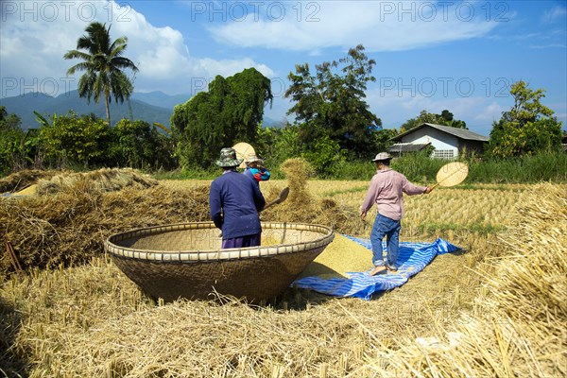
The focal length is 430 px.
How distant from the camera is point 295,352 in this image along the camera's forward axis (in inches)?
106

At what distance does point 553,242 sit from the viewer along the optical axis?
210cm

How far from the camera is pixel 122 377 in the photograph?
251cm

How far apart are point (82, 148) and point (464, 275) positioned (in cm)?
2163

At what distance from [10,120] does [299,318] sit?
4099cm

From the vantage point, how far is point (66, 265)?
17.5 ft

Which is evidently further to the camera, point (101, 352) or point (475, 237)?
point (475, 237)

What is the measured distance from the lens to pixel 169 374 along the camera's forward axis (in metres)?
2.46

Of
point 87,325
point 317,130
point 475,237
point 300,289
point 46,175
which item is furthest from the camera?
point 317,130

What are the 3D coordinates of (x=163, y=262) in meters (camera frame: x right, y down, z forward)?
(-0.92, 0.56, 3.26)

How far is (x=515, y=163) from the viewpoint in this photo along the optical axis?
16844 millimetres

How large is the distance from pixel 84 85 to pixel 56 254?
29308 mm

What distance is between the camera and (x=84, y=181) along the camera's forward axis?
19.8ft

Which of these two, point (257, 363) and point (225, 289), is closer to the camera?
point (257, 363)

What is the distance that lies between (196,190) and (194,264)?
4.39 meters

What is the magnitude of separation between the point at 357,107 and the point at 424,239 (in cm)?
1819

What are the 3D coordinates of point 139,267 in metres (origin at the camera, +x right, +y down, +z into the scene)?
(-1.15, 0.63, 3.41)

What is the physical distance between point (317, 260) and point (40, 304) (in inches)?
119

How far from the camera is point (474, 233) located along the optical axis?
6906 mm

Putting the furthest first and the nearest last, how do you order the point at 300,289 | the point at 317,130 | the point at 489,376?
the point at 317,130
the point at 300,289
the point at 489,376

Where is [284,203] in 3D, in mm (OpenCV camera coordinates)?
(26, 265, 7750)

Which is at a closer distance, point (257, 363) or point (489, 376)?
point (489, 376)

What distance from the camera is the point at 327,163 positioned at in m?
22.8
